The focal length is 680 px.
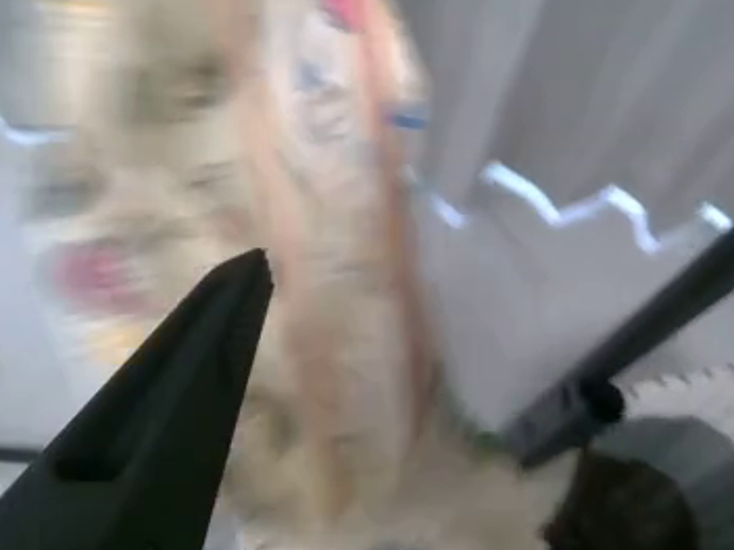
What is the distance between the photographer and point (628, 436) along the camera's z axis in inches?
35.17

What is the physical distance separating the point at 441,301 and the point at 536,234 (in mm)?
235

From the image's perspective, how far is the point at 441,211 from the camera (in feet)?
4.183

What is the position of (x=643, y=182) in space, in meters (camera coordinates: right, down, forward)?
(0.526, -0.179, 1.223)

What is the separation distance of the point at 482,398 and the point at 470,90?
51.6cm

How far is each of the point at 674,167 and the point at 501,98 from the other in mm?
380

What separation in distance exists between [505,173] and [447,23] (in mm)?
393

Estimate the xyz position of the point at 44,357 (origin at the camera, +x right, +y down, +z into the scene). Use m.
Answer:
(-0.487, 0.127, 1.116)

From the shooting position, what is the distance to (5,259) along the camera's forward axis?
3.872 feet

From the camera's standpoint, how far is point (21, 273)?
1172 millimetres

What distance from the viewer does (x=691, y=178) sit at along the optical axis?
114.0 centimetres

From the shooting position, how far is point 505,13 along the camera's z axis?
0.885 meters

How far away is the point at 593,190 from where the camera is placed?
1234 mm

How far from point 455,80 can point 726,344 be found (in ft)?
2.416

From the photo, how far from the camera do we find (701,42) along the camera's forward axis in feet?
2.897

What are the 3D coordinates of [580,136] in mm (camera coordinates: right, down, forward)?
(359, -234, 1093)

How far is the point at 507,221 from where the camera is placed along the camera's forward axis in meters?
1.279
